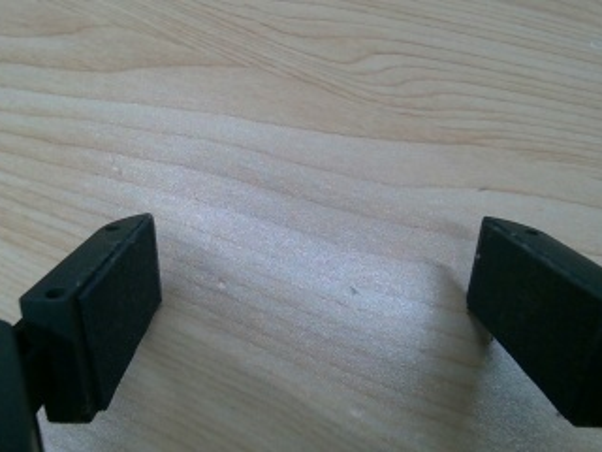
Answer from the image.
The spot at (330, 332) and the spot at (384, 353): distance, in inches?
Around 0.7 in, point to point.
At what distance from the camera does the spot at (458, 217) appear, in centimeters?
About 14.6 cm from the camera.
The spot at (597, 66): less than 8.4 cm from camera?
No
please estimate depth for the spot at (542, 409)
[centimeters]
I'd estimate 12.4 cm.
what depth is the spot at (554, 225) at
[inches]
The camera is 5.7 in from the spot at (554, 225).
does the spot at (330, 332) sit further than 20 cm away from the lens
No
